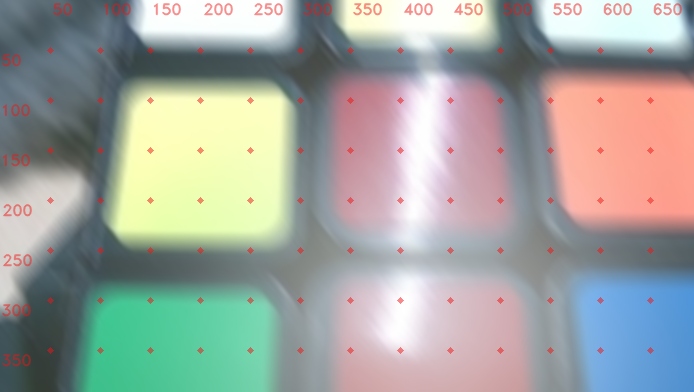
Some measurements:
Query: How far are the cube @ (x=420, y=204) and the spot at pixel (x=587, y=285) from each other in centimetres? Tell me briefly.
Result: I get 2.0 centimetres.
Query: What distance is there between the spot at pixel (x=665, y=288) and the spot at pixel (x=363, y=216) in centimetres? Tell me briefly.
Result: Roughly 3.3 centimetres.
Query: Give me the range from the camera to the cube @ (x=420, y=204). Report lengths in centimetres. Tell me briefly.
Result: The cube @ (x=420, y=204) sits about 7.4 centimetres away.
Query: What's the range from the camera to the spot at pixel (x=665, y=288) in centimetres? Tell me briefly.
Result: Looks like 7.0 centimetres.
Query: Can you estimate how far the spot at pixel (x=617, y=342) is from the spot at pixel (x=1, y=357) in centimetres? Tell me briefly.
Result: 6.5 centimetres or so.
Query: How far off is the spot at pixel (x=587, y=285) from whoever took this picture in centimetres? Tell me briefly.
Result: Around 7.1 centimetres.
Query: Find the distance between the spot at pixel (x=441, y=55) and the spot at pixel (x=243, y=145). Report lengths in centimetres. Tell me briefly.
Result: Roughly 2.7 centimetres in a straight line.
